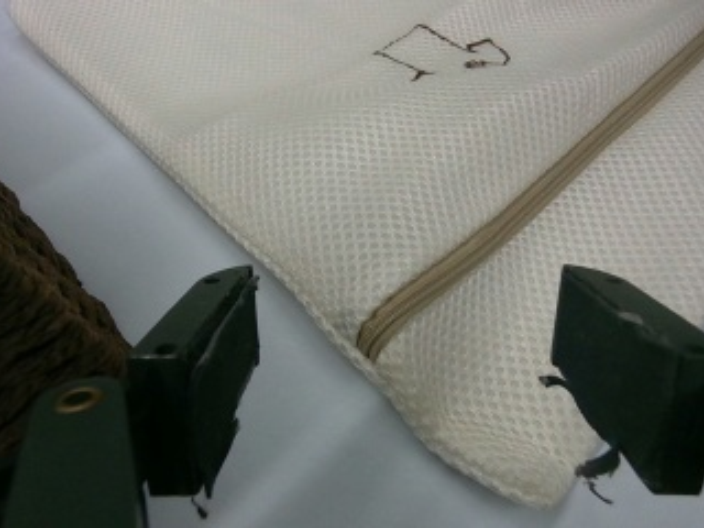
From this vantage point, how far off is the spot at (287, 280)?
17.0 centimetres

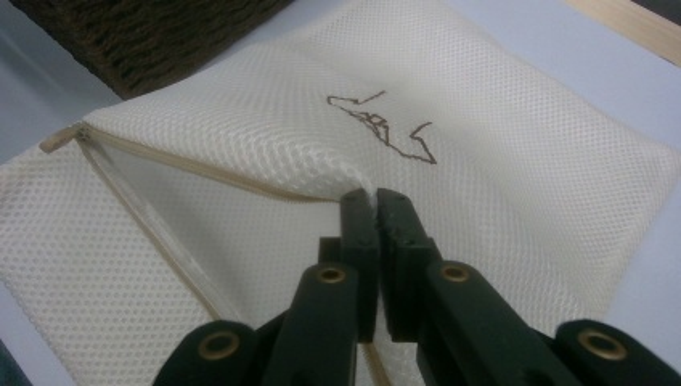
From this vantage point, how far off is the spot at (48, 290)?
14.4 centimetres

